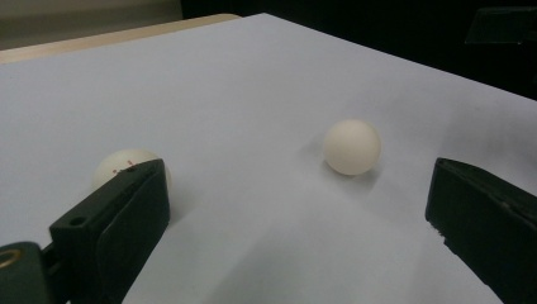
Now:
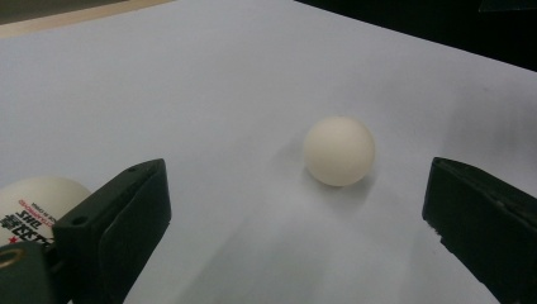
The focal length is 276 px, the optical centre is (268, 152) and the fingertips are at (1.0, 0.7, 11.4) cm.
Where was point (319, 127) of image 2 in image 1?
[337, 126]
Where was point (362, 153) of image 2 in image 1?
[371, 147]
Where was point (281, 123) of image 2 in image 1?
[302, 127]
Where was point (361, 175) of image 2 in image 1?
[370, 166]
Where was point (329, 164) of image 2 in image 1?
[345, 155]
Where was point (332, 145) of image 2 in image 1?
[347, 140]
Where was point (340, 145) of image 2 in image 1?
[354, 140]
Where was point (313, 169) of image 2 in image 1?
[331, 161]
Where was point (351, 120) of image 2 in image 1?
[363, 122]
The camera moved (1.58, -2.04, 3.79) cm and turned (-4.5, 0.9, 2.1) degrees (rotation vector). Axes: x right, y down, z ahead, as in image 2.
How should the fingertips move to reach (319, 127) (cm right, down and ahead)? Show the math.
Same point in image 1: (337, 126)
Lens distortion: small
Corrected for the turn = (337, 126) rotated by (4.5, -0.9, -2.1) degrees = (332, 102)
Disparity in y = 102 − 127 = -25 px
Pixels from centre = 102 − 152 = -50 px
Depth = (focal length × move down − pixels from centre × move ahead) / disparity = (276 × (-2.04) − (-50) × 3.79) / (-25) = (-563.04 − (-189.5)) / (-25) = -373.54 / (-25) = 14.9 cm
Right of the camera = (x − centre x) × depth / focal length = (319 − 268) × 14.9 / 276 = 2.8 cm
Down from the camera = (y − centre y) × depth / focal length = (127 − 152) × 14.9 / 276 = -1.3 cm
From the fingertips = (right, down, depth) − fingertips = (2.8, -1.3, 14.9) − (1.0, 0.7, 11.4) = (1.8, -2.0, 3.5) cm
Would the fingertips close on that exact spot? no
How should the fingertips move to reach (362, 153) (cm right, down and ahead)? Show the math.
Same point in image 1: (371, 147)
Lens distortion: small
Corrected for the turn = (371, 147) rotated by (4.5, -0.9, -2.1) degrees = (366, 122)
Disparity in y = 122 − 153 = -31 px
Pixels from centre = 122 − 152 = -30 px
Depth = (focal length × move down − pixels from centre × move ahead) / disparity = (276 × (-2.04) − (-30) × 3.79) / (-31) = (-563.04 − (-113.7)) / (-31) = -449.34 / (-31) = 14.5 cm
Right of the camera = (x − centre x) × depth / focal length = (362 − 268) × 14.5 / 276 = 4.9 cm
Down from the camera = (y − centre y) × depth / focal length = (153 − 152) × 14.5 / 276 = 0.1 cm
From the fingertips = (right, down, depth) − fingertips = (4.9, 0.1, 14.5) − (1.0, 0.7, 11.4) = (3.9, -0.6, 3.1) cm
Would the fingertips close on that exact spot? no
